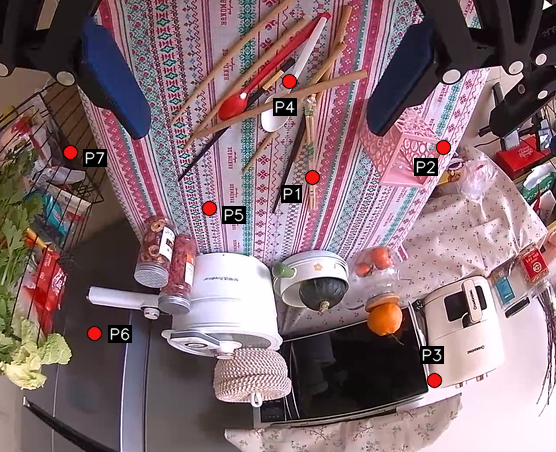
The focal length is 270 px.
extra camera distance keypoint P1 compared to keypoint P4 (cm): 13.0
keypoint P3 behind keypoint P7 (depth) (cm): 15.9
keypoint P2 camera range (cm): 27.2
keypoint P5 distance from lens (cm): 45.6
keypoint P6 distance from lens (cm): 59.2
